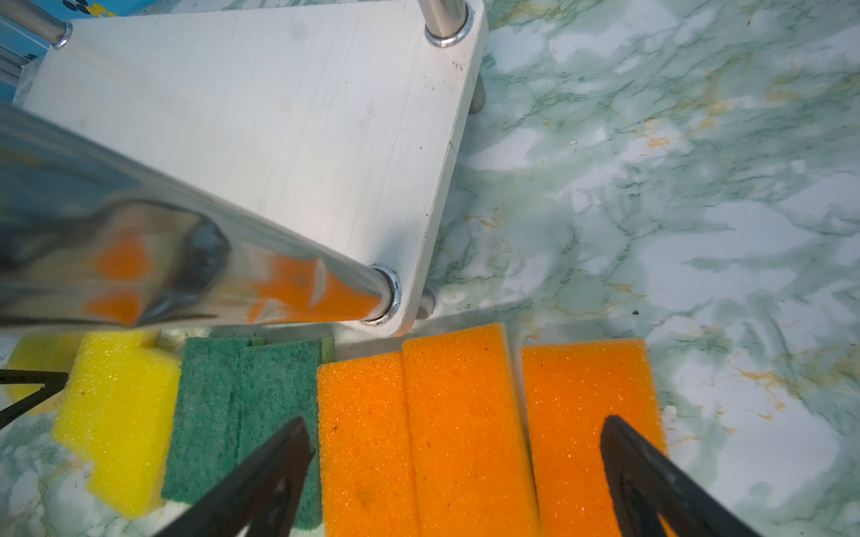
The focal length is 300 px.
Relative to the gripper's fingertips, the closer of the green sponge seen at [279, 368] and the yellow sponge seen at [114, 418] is the green sponge.
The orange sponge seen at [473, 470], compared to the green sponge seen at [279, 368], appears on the right side in the image.
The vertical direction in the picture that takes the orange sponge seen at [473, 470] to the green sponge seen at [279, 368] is up.
